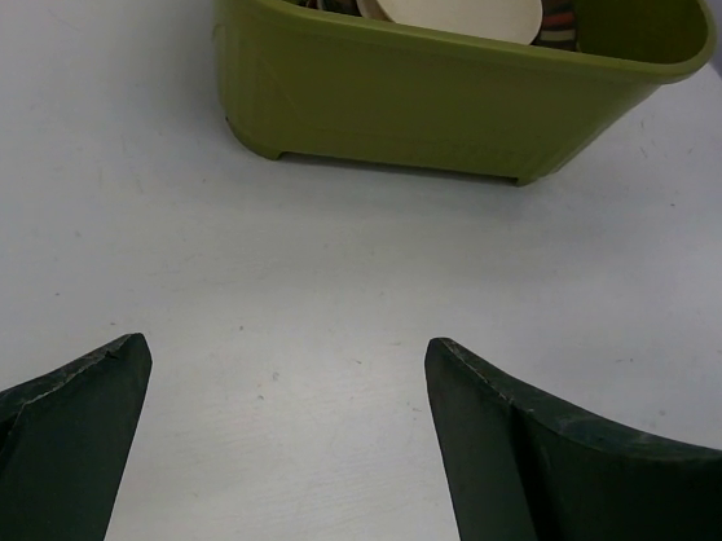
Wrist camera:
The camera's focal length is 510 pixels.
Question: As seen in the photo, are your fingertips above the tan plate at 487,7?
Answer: no

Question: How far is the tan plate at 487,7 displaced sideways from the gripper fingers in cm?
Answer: 16.3 cm right

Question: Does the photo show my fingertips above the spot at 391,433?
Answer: yes

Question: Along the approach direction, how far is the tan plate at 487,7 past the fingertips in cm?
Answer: 39.1 cm

